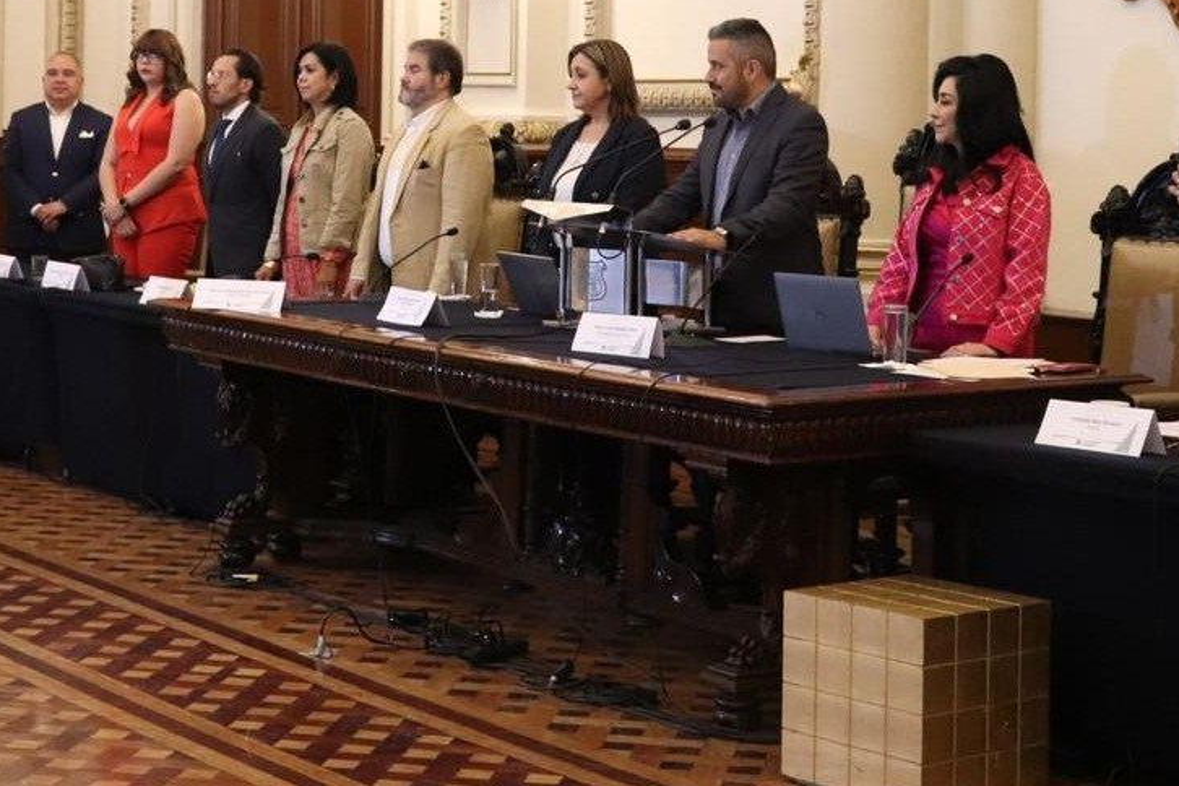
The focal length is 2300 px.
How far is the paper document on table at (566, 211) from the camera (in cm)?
489.5
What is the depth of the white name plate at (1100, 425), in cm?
393.4
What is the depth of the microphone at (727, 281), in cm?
496.5
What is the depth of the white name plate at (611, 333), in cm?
453.1
